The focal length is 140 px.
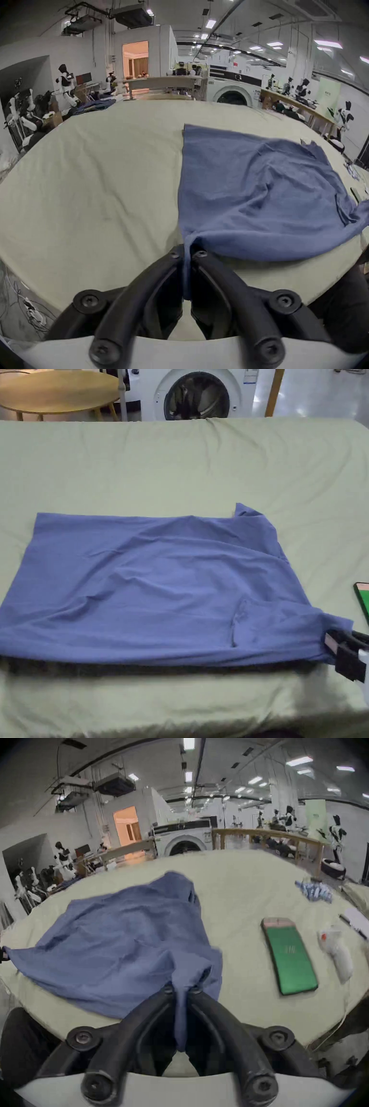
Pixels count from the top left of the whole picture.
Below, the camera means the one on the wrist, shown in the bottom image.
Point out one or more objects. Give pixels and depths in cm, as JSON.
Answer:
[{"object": "shirt", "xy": [123, 937], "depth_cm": 26.2}]

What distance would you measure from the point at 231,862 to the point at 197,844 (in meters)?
0.834

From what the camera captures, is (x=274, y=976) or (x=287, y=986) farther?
(x=274, y=976)

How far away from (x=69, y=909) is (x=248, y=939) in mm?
636

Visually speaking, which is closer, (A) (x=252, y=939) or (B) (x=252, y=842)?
(A) (x=252, y=939)

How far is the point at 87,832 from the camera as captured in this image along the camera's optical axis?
4.085m

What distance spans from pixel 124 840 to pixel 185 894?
7.006 metres

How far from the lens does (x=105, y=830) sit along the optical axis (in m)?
4.512

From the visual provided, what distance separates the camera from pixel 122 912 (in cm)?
33.1

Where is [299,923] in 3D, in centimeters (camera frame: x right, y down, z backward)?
(26.1, 0.3, -24.2)

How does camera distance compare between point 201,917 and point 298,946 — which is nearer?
point 298,946

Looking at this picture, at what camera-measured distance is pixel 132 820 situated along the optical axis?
189.82 inches

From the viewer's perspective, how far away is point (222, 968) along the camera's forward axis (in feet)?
0.671

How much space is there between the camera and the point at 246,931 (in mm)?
257

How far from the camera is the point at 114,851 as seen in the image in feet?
4.374

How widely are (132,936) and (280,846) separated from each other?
440.7 cm

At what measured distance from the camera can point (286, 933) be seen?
0.227m

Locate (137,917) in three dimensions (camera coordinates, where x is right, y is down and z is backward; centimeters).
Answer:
(-10.8, -1.1, -30.1)
